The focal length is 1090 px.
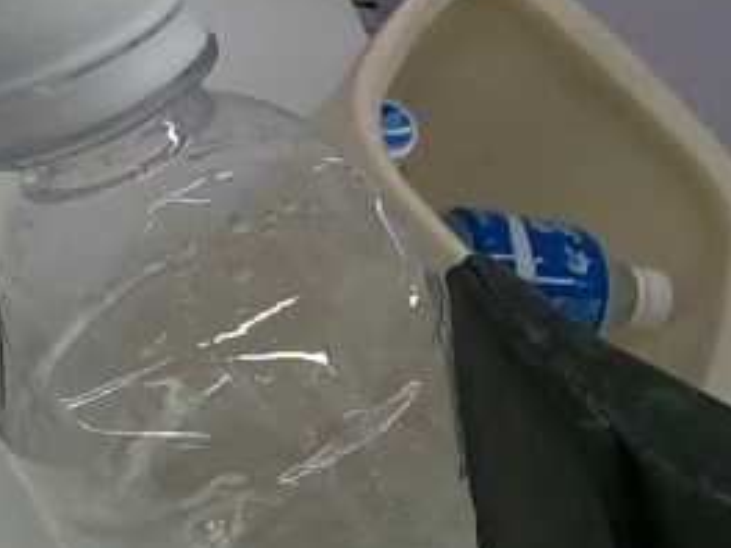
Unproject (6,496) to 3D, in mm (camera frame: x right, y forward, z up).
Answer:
(-172, 517, -106)

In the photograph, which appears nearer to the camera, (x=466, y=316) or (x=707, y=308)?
(x=466, y=316)

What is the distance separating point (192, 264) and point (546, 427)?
0.252ft

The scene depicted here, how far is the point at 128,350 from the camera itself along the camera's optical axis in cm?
16.3

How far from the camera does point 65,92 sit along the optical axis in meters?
0.140

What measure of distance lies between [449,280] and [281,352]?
31 mm

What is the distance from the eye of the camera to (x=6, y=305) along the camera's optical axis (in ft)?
0.521

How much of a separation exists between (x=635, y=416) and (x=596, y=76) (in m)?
0.461

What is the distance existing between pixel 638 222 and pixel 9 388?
1.421 feet

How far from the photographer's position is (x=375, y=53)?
1.369 ft

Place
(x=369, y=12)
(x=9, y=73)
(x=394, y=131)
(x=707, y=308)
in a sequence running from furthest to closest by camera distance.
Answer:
(x=369, y=12)
(x=707, y=308)
(x=394, y=131)
(x=9, y=73)

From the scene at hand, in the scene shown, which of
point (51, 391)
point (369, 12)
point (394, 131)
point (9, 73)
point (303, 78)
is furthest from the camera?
point (369, 12)

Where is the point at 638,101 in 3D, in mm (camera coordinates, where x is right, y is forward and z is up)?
(131, 530, 84)

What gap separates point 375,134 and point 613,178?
0.199m

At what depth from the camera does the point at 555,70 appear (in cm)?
53.7

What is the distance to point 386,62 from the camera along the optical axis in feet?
1.380

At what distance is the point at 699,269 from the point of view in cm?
52.4

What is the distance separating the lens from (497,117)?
1.836 feet

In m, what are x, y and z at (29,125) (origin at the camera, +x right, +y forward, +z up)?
(-0.046, 0.143, 0.020)

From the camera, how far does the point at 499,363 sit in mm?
122

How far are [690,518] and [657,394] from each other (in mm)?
28

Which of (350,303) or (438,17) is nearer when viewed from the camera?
(350,303)

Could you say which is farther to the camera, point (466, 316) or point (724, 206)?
point (724, 206)
